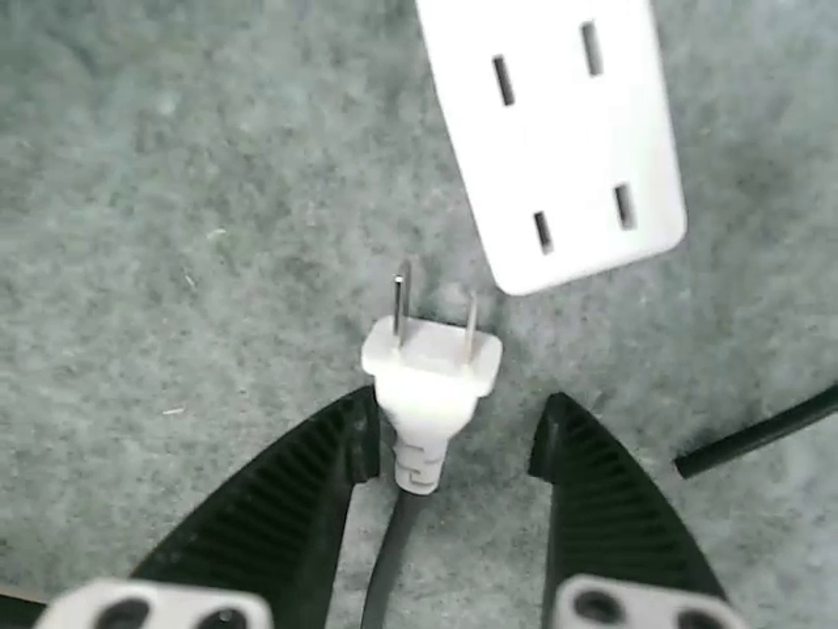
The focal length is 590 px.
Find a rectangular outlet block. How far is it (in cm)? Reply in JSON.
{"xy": [555, 131], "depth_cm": 8.2}
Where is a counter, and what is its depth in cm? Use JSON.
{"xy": [157, 198], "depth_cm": 10.4}
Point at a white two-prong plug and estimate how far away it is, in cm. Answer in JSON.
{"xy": [431, 367], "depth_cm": 10.6}
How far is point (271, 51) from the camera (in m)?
0.095
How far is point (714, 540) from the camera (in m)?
0.142
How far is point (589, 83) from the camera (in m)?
0.080
